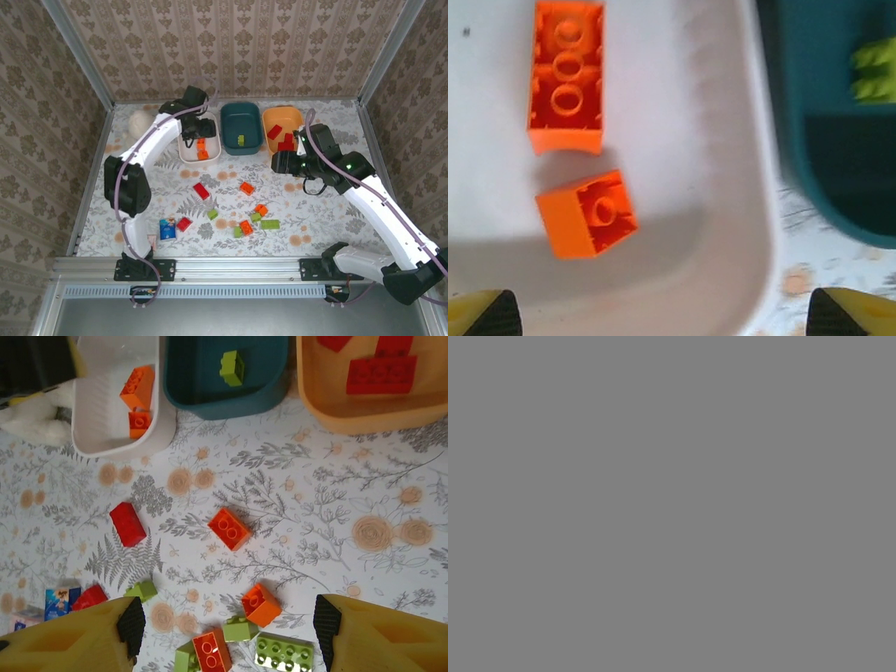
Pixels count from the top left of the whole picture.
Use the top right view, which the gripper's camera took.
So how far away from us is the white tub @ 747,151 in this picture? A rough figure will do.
Its depth is about 19 centimetres.
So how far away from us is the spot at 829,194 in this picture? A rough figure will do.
Its depth is about 26 centimetres.
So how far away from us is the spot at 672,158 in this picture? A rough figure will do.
Its depth is about 24 centimetres.
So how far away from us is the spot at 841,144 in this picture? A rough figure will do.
Its depth is about 26 centimetres.
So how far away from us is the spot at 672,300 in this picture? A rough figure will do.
Its depth is about 23 centimetres.
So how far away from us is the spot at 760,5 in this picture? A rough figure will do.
Its depth is about 20 centimetres.
